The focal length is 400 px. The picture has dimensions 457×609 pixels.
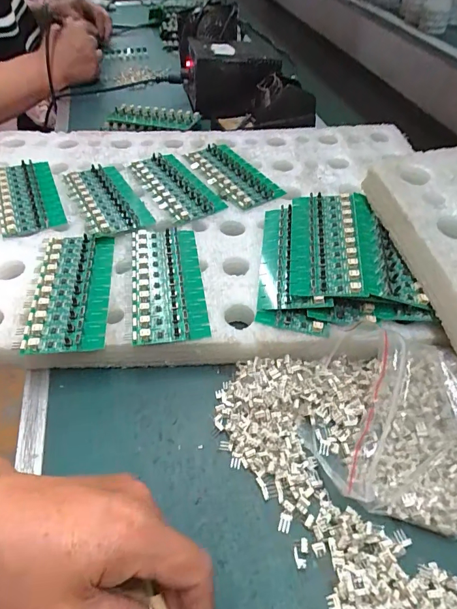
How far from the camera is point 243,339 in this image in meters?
0.32

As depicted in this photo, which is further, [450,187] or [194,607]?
[450,187]

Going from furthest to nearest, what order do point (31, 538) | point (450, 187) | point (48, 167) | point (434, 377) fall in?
1. point (48, 167)
2. point (450, 187)
3. point (434, 377)
4. point (31, 538)

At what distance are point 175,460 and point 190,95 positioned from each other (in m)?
0.70

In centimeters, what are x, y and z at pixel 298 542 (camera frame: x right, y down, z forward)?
(4.4, 15.1, 25.2)

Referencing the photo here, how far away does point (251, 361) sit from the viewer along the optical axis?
1.095 ft

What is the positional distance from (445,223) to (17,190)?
439mm

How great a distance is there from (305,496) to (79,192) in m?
0.37

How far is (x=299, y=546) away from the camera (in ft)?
0.82

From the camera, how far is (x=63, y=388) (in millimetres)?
328

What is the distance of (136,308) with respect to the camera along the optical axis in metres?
0.33

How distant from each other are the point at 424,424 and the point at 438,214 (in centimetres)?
17.3

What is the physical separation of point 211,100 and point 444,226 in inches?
20.24

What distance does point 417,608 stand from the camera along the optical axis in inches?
8.87

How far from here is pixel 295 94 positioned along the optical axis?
60.5cm

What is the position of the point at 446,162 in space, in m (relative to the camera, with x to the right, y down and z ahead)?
(0.207, -0.135, 0.377)

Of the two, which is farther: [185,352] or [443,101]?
[443,101]

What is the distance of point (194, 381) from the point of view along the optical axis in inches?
13.12

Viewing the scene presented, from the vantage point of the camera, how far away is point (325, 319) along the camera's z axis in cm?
32.7

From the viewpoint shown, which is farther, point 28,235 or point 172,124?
point 172,124

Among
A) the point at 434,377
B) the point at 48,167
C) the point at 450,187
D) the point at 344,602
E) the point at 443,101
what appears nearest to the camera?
the point at 344,602

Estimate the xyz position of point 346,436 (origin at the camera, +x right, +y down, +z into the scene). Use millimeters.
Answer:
(88, 98, 294)

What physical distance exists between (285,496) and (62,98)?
2.610 feet
